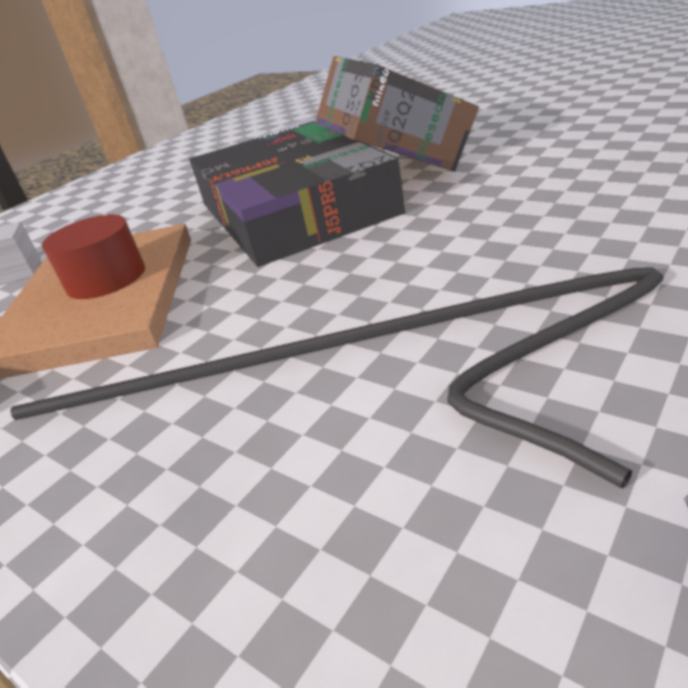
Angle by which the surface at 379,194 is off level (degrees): 90
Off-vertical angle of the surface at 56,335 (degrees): 90
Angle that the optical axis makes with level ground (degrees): 35
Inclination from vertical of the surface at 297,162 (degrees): 90
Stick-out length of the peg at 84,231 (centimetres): 3.0
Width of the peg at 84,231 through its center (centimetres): 4.7
